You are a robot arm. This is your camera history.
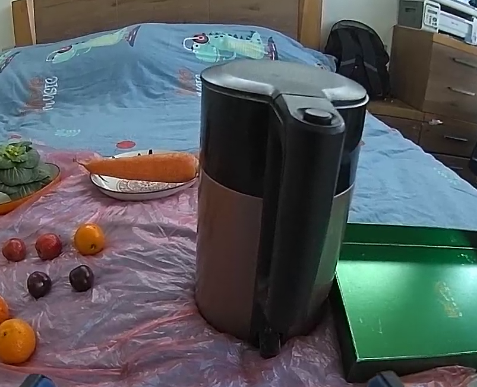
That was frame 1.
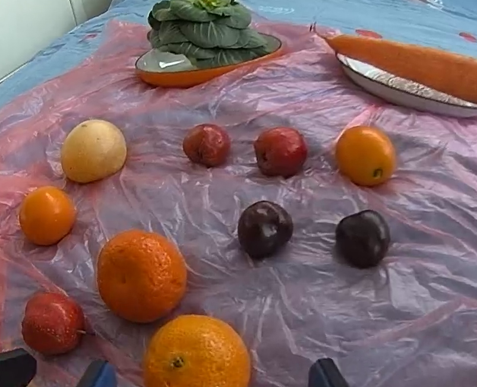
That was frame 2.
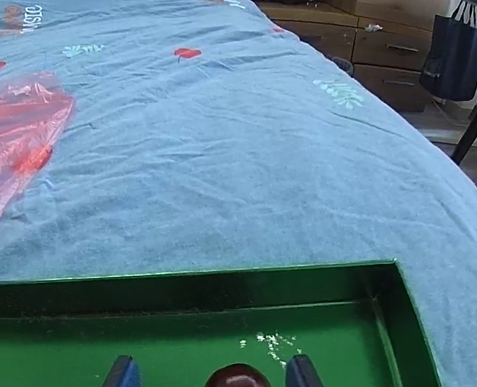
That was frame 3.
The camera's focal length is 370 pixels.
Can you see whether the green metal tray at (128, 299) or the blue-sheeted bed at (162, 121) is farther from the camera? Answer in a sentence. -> The blue-sheeted bed is farther.
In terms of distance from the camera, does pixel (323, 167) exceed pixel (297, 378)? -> yes
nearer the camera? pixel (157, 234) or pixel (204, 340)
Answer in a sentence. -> Pixel (204, 340) sits closer.
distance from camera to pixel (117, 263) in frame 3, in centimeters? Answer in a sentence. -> I'd say 20.5 centimetres.
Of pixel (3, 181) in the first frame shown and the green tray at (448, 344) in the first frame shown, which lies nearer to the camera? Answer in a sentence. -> The green tray at (448, 344) in the first frame shown is nearer.
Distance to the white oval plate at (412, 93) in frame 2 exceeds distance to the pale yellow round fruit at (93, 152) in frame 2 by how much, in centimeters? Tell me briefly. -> 4.1 centimetres farther.
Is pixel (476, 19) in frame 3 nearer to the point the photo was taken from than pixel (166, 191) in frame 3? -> no
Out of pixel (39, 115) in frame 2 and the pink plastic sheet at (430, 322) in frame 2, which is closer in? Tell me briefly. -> Going with the pink plastic sheet at (430, 322) in frame 2.
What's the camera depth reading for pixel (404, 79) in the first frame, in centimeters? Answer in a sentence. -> It's about 178.2 centimetres away.
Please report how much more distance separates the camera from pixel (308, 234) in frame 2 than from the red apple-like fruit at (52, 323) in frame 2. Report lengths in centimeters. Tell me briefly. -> By about 4.5 centimetres.
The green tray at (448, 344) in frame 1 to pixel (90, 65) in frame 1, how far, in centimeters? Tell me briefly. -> 128.4 centimetres
